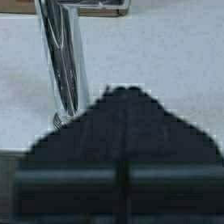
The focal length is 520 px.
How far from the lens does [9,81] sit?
67.1 centimetres

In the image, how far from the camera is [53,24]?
50.0cm

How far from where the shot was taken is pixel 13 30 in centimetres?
74.7

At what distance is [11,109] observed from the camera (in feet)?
2.08

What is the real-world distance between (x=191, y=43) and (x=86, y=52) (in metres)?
0.14

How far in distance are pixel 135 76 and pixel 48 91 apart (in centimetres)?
11.2

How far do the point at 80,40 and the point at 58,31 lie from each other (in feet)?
0.11

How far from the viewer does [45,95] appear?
0.64 m

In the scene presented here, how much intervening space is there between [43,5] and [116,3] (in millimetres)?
70

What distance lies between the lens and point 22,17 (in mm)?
770

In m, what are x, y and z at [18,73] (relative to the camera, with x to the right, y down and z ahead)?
(-0.121, -0.051, 0.682)

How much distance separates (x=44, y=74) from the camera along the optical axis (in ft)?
2.19

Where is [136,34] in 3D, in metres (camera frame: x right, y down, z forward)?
(0.034, -0.110, 0.729)

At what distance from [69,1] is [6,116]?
20.3 cm

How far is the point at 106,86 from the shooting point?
64.9 centimetres

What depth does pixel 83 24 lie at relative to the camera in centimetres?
75.5

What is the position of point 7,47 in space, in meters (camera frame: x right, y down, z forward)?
(-0.144, -0.089, 0.723)
